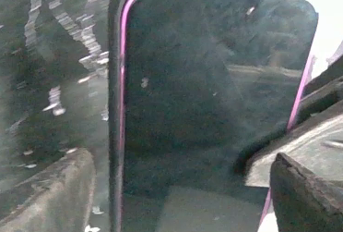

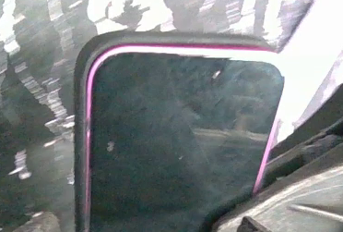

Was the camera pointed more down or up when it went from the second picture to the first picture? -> Down
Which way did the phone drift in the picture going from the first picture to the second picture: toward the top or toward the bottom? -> Toward the bottom
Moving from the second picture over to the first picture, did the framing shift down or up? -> Down
